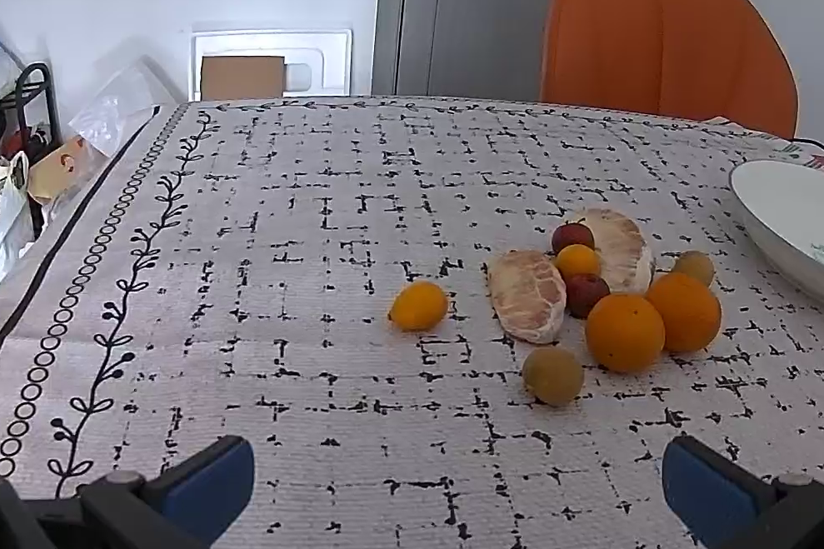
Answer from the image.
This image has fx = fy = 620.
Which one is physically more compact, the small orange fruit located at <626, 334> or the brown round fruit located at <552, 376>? the brown round fruit
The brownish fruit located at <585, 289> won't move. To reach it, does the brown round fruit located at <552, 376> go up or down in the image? up
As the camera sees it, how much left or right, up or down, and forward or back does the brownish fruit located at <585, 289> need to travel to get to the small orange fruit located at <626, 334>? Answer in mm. 12 millimetres to the right / 22 millimetres down / 41 millimetres back
